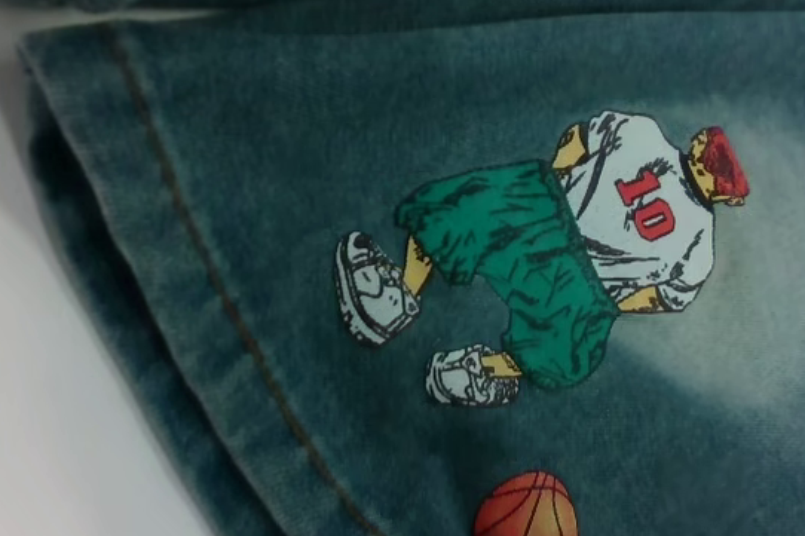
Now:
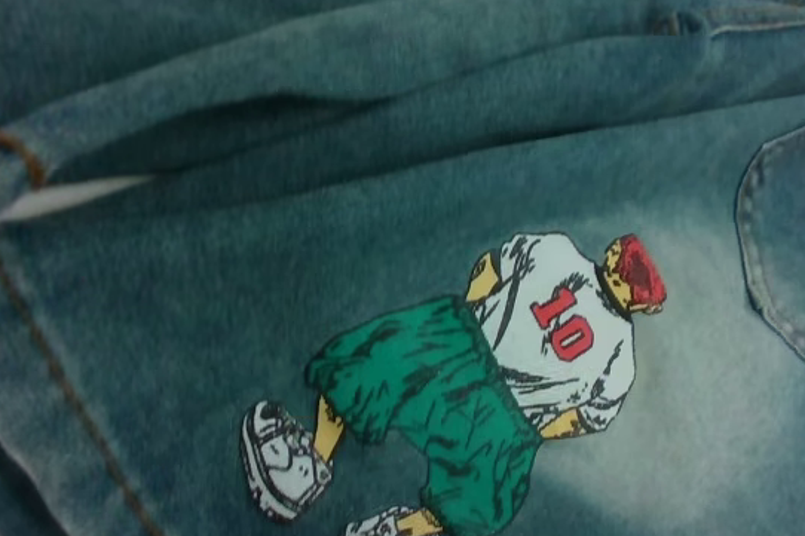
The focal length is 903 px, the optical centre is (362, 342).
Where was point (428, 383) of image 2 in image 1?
[512, 242]
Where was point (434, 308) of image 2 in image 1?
[520, 171]
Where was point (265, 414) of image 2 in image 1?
[358, 244]
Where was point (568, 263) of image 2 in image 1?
[653, 147]
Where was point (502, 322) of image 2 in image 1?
[587, 194]
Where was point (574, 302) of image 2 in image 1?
[657, 185]
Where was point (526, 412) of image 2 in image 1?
[605, 283]
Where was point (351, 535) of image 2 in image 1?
[437, 364]
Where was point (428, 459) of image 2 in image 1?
[510, 309]
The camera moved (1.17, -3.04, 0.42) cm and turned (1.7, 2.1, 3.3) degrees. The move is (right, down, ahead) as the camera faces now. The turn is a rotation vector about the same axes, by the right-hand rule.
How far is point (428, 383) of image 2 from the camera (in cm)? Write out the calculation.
In image 1: (512, 242)
Lens distortion: small
With the camera's turn undone = (512, 242) rotated by (-1.7, -2.1, -3.3) degrees = (473, 262)
Shift in y = 262 - 383 = -121 px
Pixels from centre = 262 - 342 = -80 px
Depth = (focal length * move down - pixels from centre * move ahead) / shift = (903 * (-3.04) - (-80) * 0.42) / (-121) = (-2745.12 - (-33.6)) / (-121) = -2711.52 / (-121) = 22.4 cm
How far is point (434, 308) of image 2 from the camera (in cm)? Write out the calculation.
In image 1: (520, 171)
Lens distortion: small
With the camera's turn undone = (520, 171) rotated by (-1.7, -2.1, -3.3) degrees = (476, 192)
Shift in y = 192 - 308 = -116 px
Pixels from centre = 192 - 342 = -150 px
Depth = (focal length * move down - pixels from centre * move ahead) / shift = (903 * (-3.04) - (-150) * 0.42) / (-116) = (-2745.12 - (-63)) / (-116) = -2682.12 / (-116) = 23.1 cm
